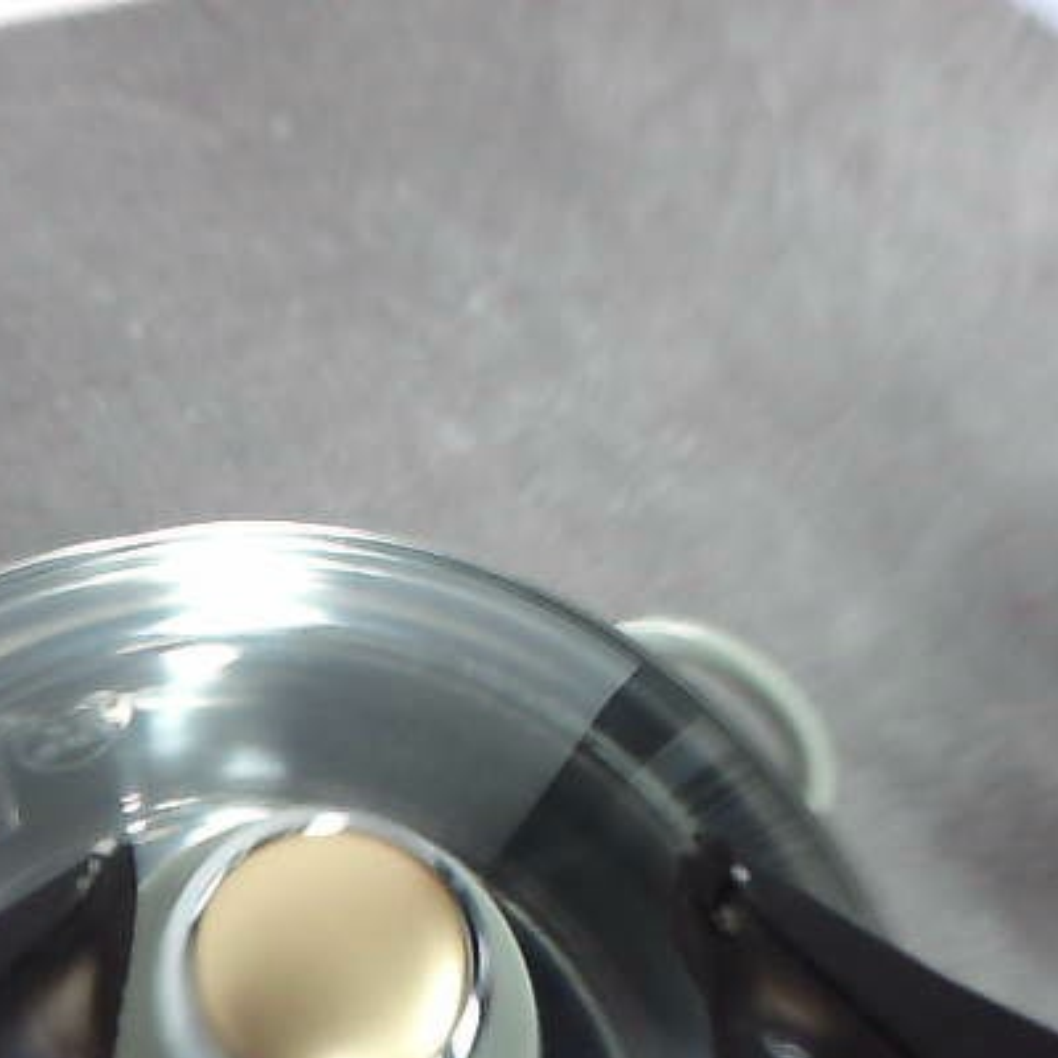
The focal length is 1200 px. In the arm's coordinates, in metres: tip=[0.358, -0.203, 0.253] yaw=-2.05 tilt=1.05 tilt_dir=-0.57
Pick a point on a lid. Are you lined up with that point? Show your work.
Lid: at (406, 794)
Where the gripper would land if lowered straight down: (367, 1018)
Gap right in the picture ≈ 0.017 m
Gap up in the picture ≈ 0.090 m
Picture right, in the arm's axes = (cos(yaw), sin(yaw)) = (cos(-2.05), sin(-2.05)) = (-0.461, -0.887)
Picture up, in the arm's axes = (-sin(yaw), cos(yaw)) = (0.887, -0.461)
Move = gap right × picture right + gap up × picture up = 0.017 × (-0.461, -0.887) + 0.090 × (0.887, -0.461) = (0.072, -0.057) m
Goal = tip + move = (0.358, -0.203) + (0.072, -0.057) = (0.430, -0.260) m
Length of the move = √(0.072² + (-0.057)²) = 0.092 m
Lined up (within 0.02 m)? 0.092 ≥ 0.02, so no
